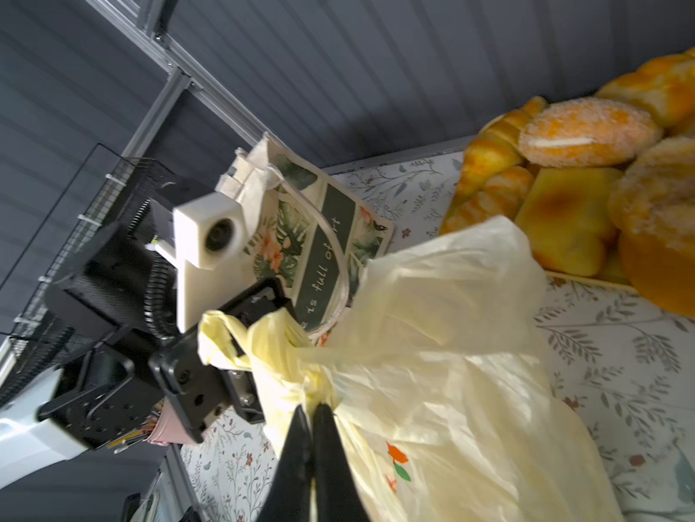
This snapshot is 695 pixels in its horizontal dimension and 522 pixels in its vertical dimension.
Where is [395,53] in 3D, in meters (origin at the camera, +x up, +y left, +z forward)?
(0.290, -0.068, 0.440)

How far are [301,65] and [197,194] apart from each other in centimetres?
47.8

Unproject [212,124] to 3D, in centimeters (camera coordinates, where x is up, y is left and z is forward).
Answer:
(31.5, 33.3, 67.8)

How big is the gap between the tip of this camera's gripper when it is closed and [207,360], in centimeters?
9.2

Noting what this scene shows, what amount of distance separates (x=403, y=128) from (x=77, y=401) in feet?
1.940

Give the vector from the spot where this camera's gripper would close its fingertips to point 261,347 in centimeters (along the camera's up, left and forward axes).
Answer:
(1.6, 2.4, 2.2)

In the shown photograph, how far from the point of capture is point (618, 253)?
0.293 meters

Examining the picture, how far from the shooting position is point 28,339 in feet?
1.531

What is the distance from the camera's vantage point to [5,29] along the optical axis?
1.395 ft

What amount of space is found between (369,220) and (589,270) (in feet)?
0.901

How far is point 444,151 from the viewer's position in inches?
20.93

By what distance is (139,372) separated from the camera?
0.729 ft

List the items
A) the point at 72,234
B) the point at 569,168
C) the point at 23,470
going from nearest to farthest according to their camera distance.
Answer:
the point at 23,470 < the point at 569,168 < the point at 72,234

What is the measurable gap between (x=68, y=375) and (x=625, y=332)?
0.492 meters

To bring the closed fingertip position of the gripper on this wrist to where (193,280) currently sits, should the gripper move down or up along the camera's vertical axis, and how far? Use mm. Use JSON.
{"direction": "up", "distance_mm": 38}

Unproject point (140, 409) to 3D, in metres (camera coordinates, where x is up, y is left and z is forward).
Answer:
(-0.118, 0.175, 0.231)

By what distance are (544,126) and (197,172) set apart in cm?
66.2

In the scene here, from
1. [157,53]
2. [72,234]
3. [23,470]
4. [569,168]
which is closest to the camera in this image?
[23,470]

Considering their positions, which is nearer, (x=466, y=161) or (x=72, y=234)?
(x=466, y=161)

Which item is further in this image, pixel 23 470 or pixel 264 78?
pixel 264 78

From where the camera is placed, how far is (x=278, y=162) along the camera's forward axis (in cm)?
36.7

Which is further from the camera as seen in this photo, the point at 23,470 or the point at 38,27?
the point at 38,27

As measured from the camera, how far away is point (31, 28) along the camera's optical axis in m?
0.446

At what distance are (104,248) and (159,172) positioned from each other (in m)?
0.516

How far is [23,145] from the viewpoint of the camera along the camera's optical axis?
45.4cm

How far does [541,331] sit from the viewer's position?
1.071ft

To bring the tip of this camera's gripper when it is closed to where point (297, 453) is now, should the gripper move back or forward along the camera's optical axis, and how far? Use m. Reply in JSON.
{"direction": "back", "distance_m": 0.019}
